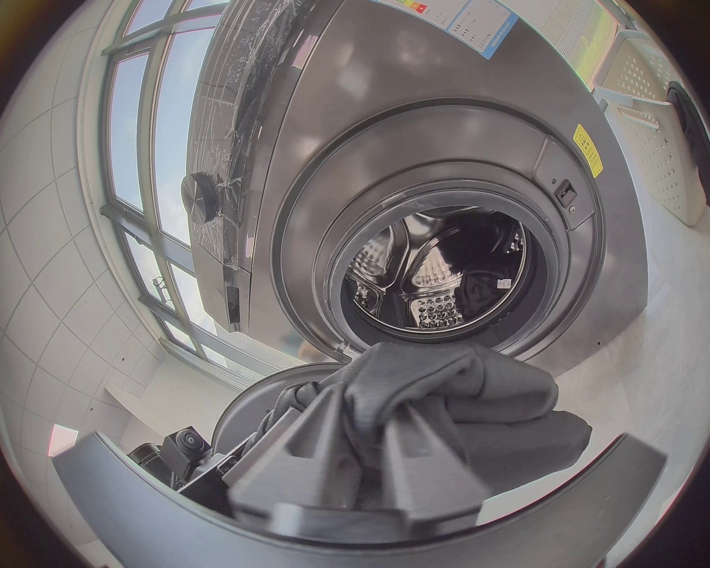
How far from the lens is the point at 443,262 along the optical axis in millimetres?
518

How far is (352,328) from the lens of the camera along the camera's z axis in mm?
295

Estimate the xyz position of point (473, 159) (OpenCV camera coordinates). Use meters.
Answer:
(0.098, -0.103, 0.127)

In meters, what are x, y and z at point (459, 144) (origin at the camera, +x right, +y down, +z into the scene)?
(0.083, -0.112, 0.121)

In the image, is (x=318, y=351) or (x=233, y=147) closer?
(x=233, y=147)

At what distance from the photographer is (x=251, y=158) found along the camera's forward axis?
5.52 inches

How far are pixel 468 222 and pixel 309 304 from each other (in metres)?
0.43

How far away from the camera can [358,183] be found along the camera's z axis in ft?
0.52

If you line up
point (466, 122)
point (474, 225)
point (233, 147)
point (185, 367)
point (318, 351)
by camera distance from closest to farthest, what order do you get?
point (466, 122) < point (233, 147) < point (318, 351) < point (474, 225) < point (185, 367)

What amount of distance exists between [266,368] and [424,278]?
93.72 inches

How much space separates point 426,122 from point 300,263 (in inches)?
7.55

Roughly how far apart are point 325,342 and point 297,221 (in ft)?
0.74

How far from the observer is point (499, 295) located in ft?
1.11

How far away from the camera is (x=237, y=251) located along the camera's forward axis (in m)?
0.21

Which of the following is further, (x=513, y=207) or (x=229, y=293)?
(x=229, y=293)

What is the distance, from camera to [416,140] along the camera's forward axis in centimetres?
12.5

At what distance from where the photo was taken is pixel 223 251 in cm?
21.1

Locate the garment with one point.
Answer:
(459, 399)
